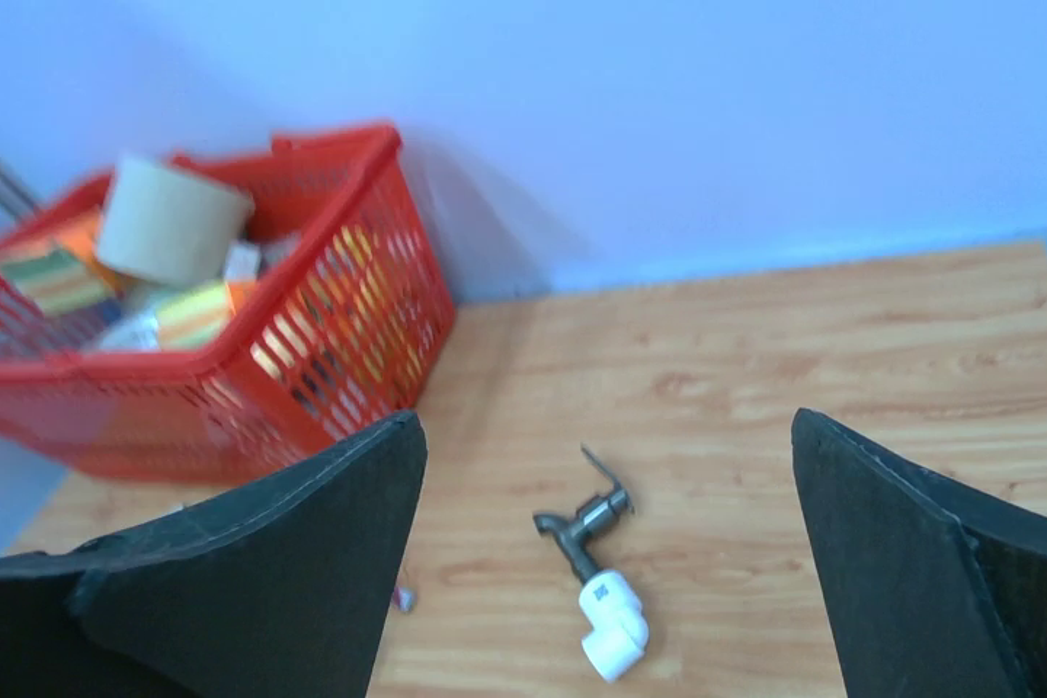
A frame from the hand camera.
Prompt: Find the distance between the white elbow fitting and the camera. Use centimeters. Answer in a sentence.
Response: In this image, the depth of the white elbow fitting is roughly 42.0 cm.

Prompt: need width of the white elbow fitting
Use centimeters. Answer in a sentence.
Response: Width-wise, the white elbow fitting comes in at 4.8 cm.

